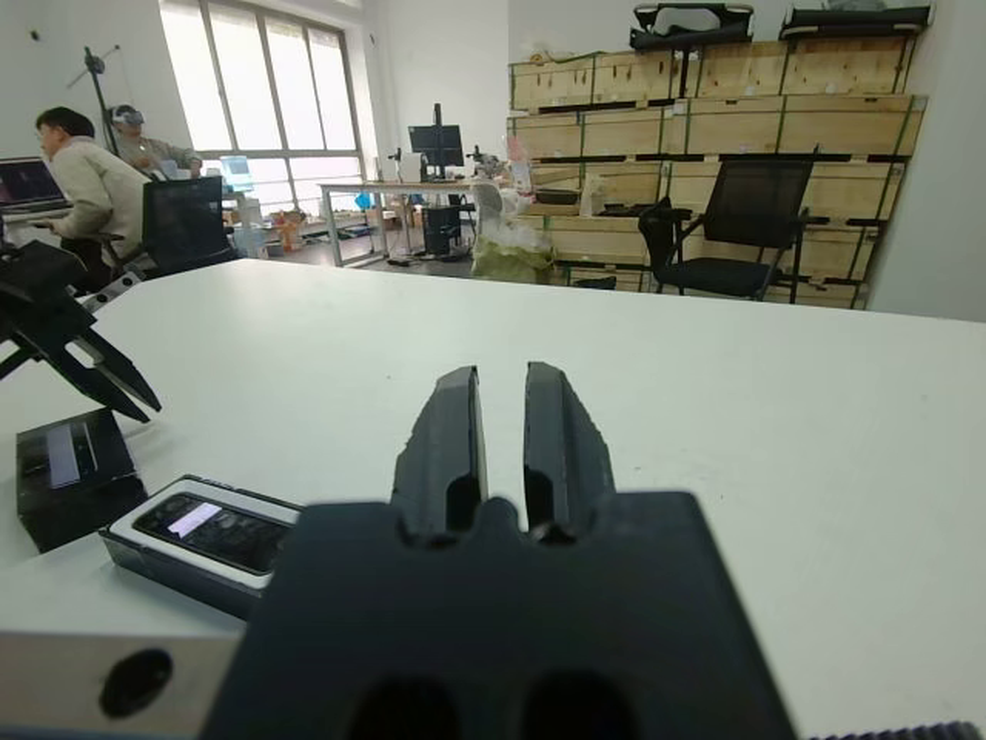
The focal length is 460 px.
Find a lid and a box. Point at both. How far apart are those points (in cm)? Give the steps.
Lid: at (70, 470), depth ≈ 25.2 cm
Box: at (156, 546), depth ≈ 20.6 cm
Offset across the image ≈ 9.0 cm
Depth offset = 25.2 − 20.6 = 4.6 cm
Total distance = √(offset across the image² + depth offset²) = √(9.0² + 4.6²) = 10.1 cm
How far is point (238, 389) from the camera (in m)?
0.399
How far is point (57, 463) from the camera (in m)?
0.258
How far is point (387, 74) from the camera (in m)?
4.489
